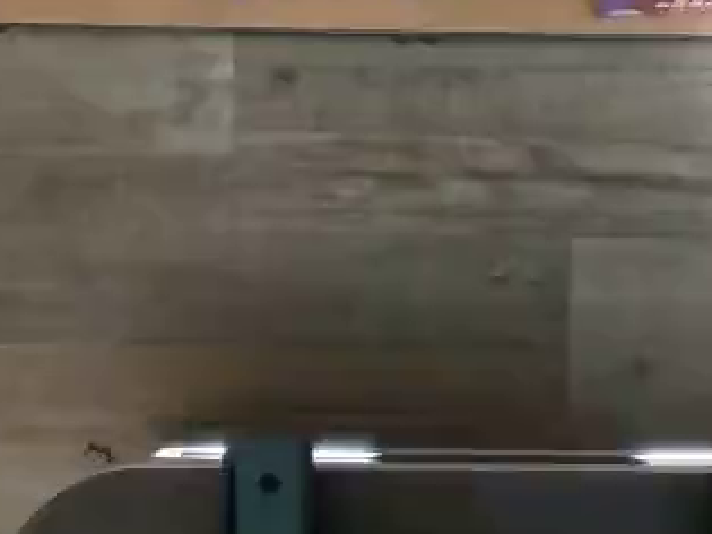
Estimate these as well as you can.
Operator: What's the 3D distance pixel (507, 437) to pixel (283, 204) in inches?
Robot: 9.4 inches
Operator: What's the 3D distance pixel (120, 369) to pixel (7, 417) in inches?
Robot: 3.6 inches
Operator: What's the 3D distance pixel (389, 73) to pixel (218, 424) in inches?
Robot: 11.3 inches
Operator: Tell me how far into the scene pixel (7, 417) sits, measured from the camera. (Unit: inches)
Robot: 40.4 inches
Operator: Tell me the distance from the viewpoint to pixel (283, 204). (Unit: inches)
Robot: 39.7 inches
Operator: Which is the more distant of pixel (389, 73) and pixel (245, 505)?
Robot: pixel (389, 73)
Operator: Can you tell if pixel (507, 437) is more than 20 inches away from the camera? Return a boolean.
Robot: true
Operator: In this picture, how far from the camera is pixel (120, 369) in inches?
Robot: 40.1 inches
